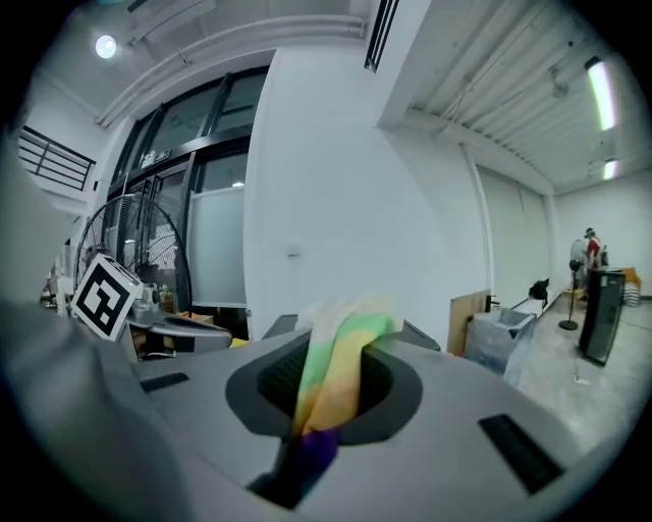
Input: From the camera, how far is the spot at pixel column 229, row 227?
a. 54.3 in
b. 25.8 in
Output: a. 54.3 in
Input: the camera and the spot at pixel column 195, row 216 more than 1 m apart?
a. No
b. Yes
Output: b. Yes
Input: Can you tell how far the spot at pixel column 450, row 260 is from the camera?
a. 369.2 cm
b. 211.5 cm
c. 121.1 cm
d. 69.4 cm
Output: c. 121.1 cm
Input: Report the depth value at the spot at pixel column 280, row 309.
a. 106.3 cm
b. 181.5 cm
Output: a. 106.3 cm
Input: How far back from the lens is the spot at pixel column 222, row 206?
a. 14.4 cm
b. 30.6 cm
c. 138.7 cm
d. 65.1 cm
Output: c. 138.7 cm
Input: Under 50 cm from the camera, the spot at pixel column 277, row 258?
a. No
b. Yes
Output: a. No
